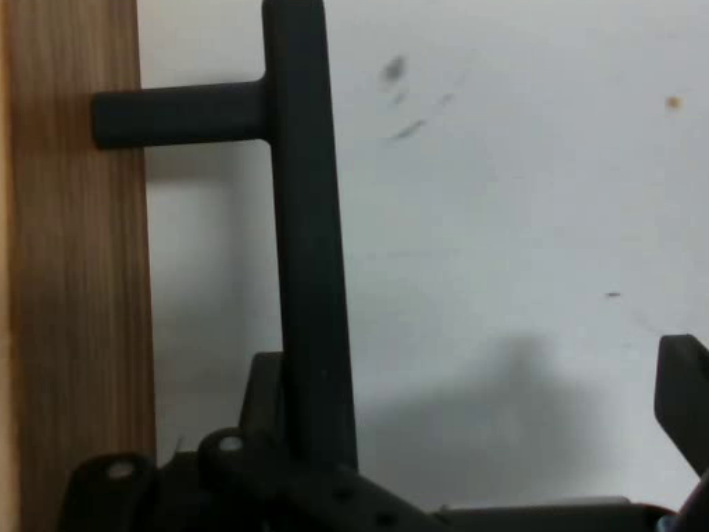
Which is the far one, the handle @ (305, 215) or point (196, 193)? Answer in JSON.
Answer: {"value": "point (196, 193)"}
What distance is there between the handle @ (305, 215) and point (383, 317), in centimeters? A rough figure will do. Answer in JSON.
Answer: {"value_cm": 8}
What depth does the camera see point (314, 100) at, in centimeters? A rough figure will do. Answer in JSON.
Answer: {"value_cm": 18}
Tell which is farther away: point (307, 331) or point (383, 317). Answer in JSON.
Answer: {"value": "point (383, 317)"}
For the log: distance between point (307, 331) and point (196, 193), in centimeters? A rough figure will do. Answer in JSON.
Answer: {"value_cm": 10}
What's the z-distance of point (575, 354) from the camera, in centimeters? A rough figure will do. Answer in JSON.
Answer: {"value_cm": 25}
Quick one: depth of point (575, 414), in centimeters? A rough figure will do. Answer in JSON.
Answer: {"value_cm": 24}
